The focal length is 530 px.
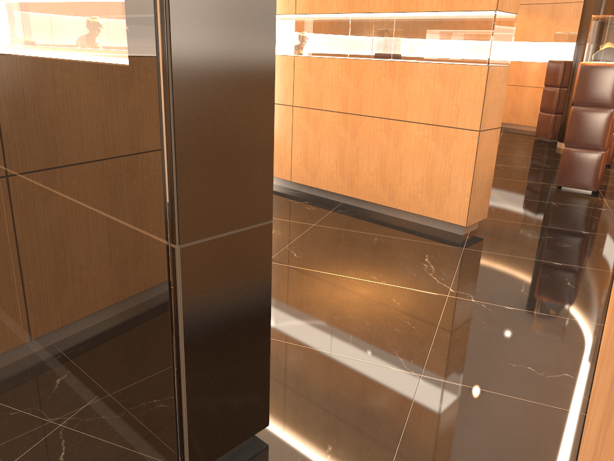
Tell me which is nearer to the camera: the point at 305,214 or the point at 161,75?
the point at 161,75

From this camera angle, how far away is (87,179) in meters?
1.33

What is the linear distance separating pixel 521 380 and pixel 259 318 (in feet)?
4.82

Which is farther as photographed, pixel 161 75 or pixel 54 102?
pixel 161 75

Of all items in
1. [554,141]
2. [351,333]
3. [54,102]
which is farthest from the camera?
[554,141]

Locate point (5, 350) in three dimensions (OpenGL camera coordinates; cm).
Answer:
(-70, -28, -123)

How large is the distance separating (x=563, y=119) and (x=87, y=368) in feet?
32.4

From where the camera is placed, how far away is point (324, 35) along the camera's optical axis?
525 centimetres

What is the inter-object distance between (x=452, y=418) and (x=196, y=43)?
6.11 ft

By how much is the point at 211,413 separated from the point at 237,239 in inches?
25.4

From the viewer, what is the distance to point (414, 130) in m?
4.79

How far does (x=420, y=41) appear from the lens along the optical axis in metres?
4.57

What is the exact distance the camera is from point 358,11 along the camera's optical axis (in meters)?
4.93

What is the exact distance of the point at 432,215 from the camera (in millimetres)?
4850

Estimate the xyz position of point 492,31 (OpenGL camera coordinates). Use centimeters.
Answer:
(144, 155, -414)

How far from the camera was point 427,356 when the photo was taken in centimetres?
282

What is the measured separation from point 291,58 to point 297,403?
4.13 metres

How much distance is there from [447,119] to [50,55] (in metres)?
3.84

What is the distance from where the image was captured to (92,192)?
1.35 meters

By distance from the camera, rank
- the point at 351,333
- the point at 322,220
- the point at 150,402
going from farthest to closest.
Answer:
the point at 322,220 → the point at 351,333 → the point at 150,402

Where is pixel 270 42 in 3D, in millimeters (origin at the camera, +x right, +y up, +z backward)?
(-115, 596, -1685)

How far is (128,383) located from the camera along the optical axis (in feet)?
5.23

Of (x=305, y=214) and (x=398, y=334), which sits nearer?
(x=398, y=334)
